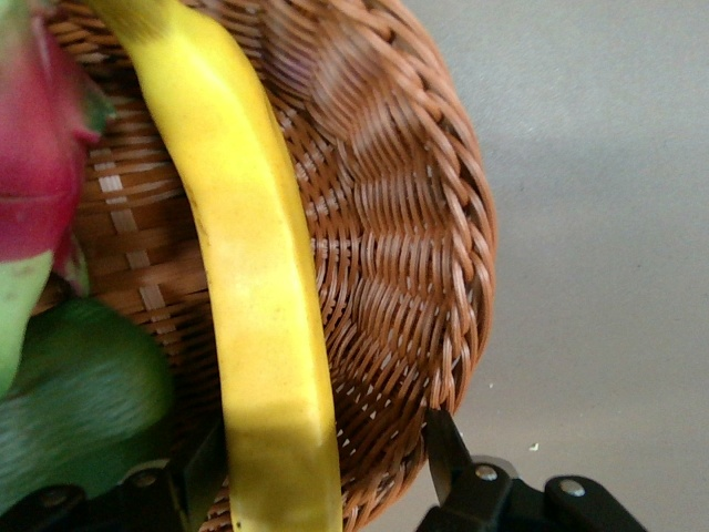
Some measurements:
wrist image vertical delta from the gripper's centerline to the banana at (255,289) - Up by 57 mm
lateral correction for the banana at (255,289) - Left
